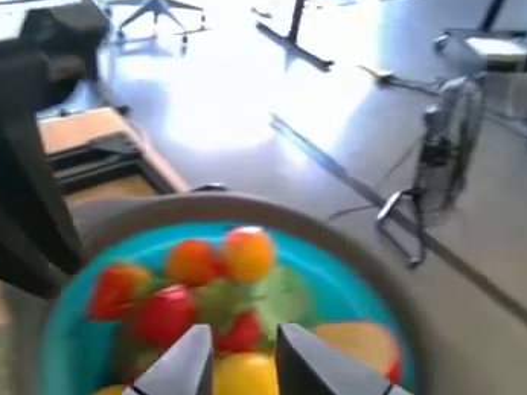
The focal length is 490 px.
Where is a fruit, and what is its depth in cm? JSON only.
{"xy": [247, 243], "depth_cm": 26.4}
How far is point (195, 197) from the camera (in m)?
0.296
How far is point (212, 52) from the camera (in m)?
3.098
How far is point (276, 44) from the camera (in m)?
3.265
